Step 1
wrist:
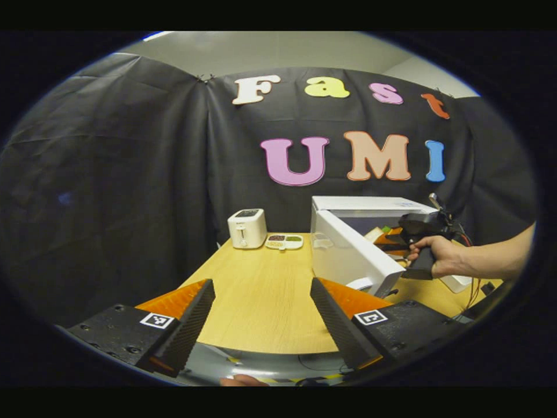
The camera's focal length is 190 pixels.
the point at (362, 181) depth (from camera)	33 in.
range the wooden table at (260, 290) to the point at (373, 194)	29 in.
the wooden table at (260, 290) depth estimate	19 in.
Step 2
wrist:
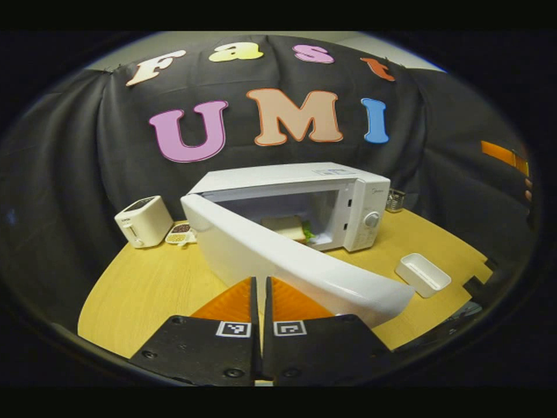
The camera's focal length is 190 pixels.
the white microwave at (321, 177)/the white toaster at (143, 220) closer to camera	The white microwave.
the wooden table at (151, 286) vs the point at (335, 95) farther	The point at (335, 95).
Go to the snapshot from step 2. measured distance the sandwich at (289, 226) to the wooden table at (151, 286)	15 in.
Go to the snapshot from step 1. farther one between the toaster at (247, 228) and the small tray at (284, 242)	The small tray.
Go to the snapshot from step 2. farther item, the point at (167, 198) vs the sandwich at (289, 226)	The point at (167, 198).
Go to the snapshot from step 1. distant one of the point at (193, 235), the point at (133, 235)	The point at (193, 235).
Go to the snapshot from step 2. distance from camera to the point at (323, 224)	19 in.
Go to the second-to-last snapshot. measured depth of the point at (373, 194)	33 in.
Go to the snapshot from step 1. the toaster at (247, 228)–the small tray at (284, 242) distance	8 in.
